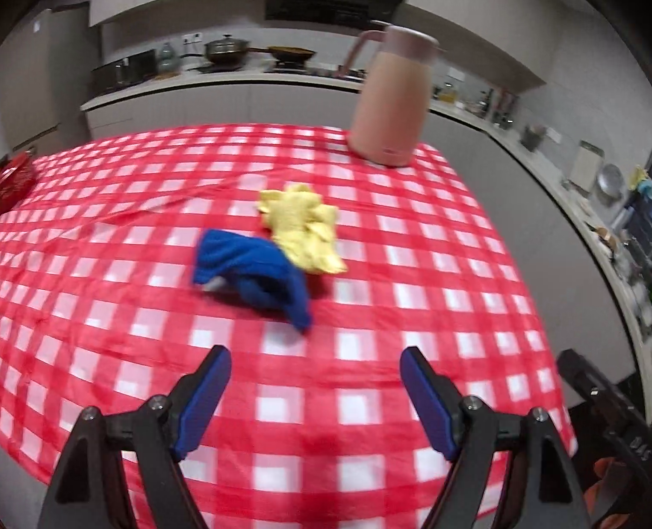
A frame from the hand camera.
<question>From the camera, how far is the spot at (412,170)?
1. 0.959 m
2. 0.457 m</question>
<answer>2.</answer>
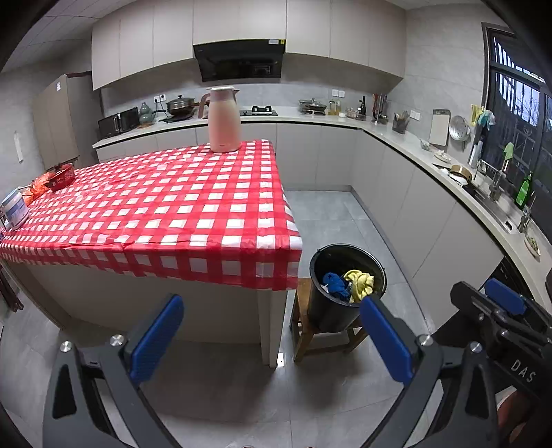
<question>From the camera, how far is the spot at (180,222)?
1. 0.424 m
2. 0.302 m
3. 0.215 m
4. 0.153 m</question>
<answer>1.</answer>
